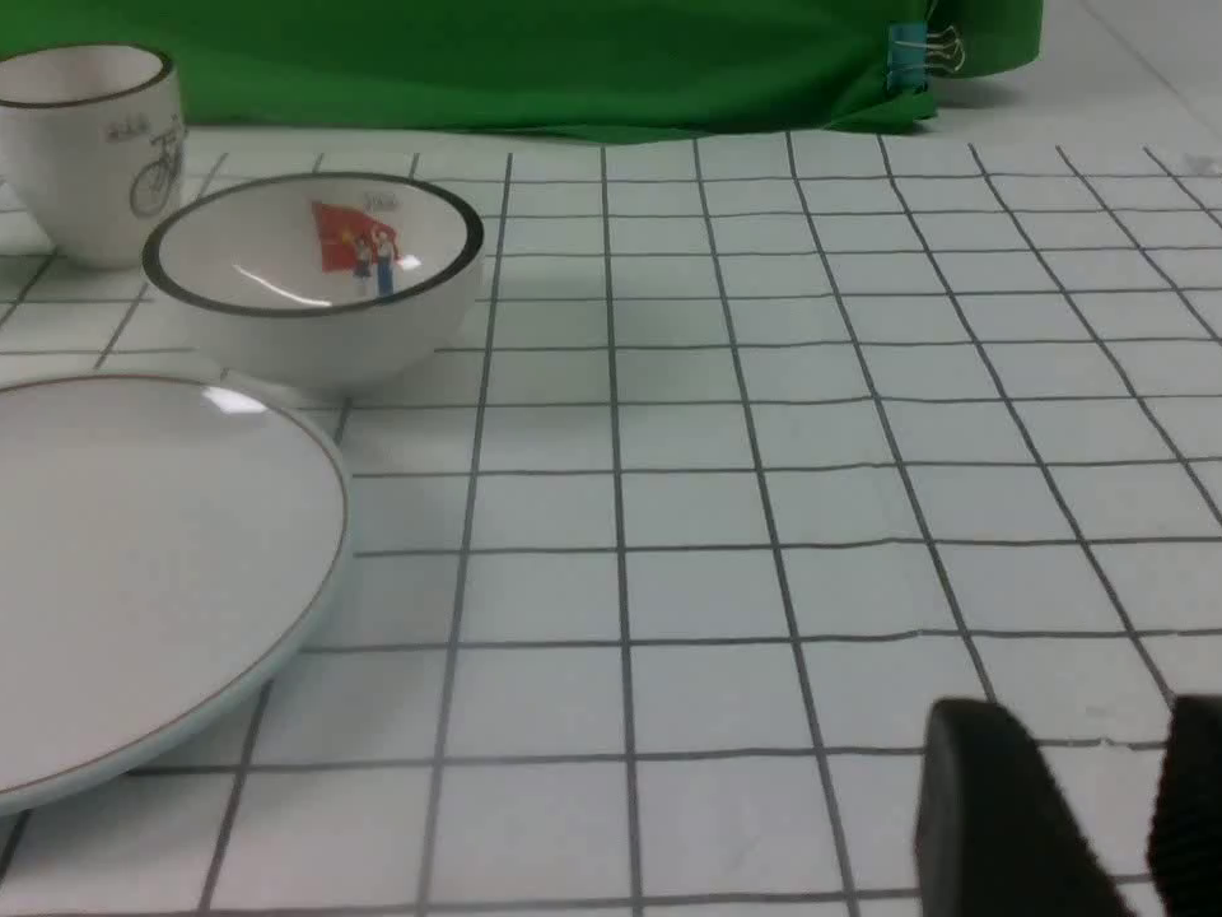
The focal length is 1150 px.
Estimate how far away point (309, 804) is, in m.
0.285
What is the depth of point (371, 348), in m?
0.386
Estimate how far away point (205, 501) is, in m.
0.366
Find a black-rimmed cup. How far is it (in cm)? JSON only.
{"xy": [82, 153], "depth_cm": 46.3}
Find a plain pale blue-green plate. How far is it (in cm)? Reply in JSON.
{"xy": [64, 575], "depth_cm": 34.0}
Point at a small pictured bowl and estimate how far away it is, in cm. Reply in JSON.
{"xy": [317, 280], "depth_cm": 45.0}
